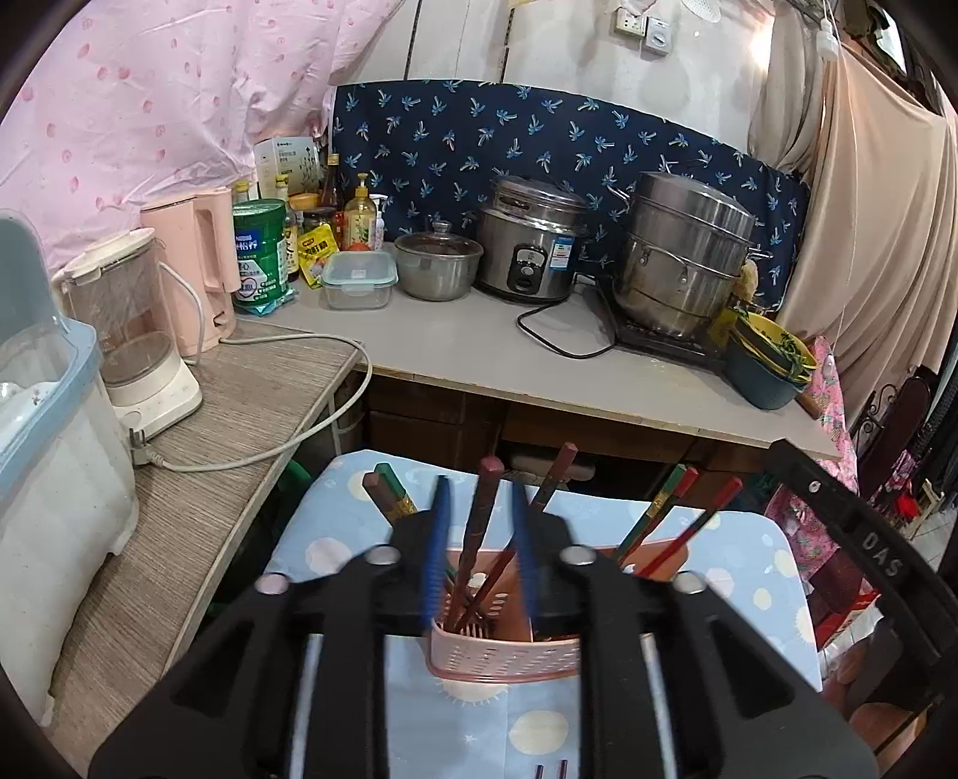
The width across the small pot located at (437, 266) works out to 6.7 inches.
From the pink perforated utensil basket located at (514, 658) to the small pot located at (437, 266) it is 26.1 inches.
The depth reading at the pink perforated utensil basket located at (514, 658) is 7.7 inches.
